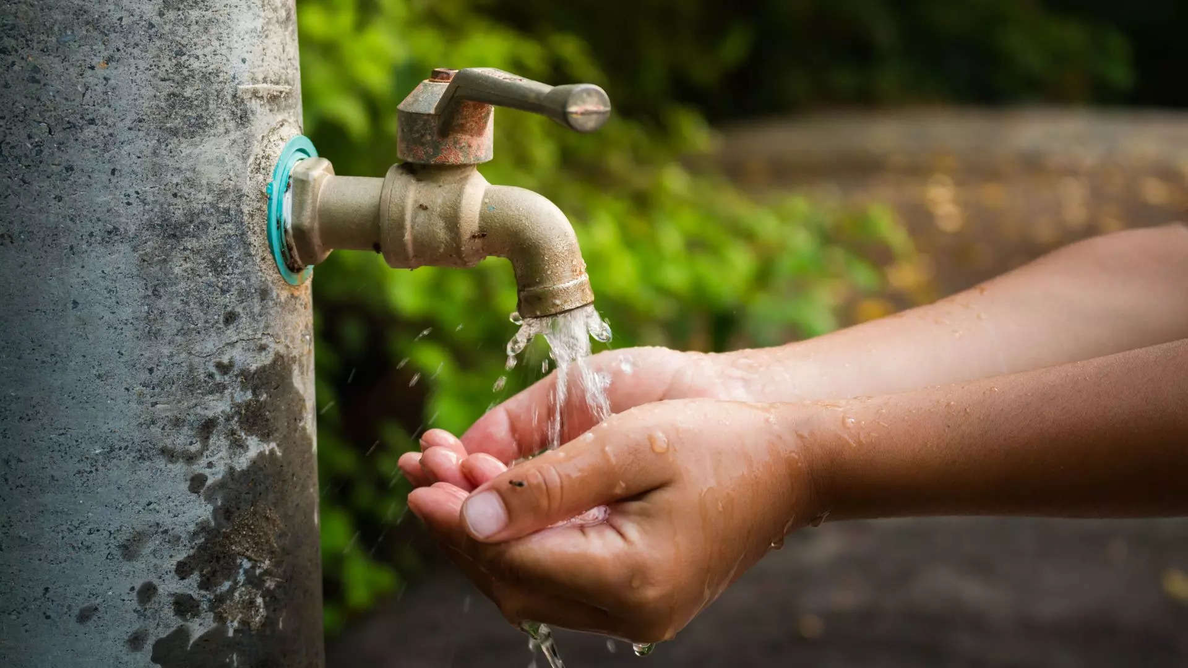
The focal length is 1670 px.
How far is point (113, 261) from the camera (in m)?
0.533
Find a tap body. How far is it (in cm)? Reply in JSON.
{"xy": [451, 192], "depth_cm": 58.5}
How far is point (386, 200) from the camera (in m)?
0.582
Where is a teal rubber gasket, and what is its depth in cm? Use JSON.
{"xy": [278, 205], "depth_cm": 56.6}
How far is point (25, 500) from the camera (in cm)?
54.3
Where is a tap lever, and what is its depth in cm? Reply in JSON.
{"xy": [524, 99], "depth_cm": 54.4}
